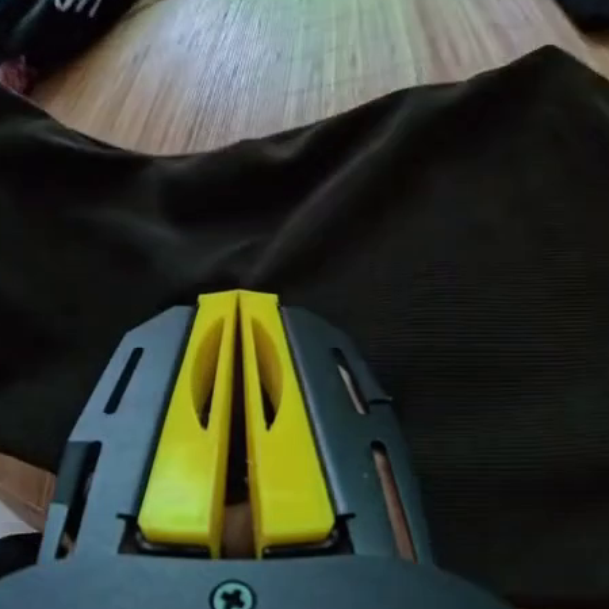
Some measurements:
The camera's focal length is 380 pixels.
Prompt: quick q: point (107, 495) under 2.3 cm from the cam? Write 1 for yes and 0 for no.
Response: 0

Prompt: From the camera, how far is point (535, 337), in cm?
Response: 19.0 cm

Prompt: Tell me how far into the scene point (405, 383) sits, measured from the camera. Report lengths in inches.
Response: 8.0 in

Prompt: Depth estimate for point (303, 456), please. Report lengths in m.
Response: 0.073 m

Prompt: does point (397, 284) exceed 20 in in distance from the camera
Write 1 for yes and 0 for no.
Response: 0

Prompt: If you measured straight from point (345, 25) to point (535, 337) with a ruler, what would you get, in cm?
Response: 38.3 cm

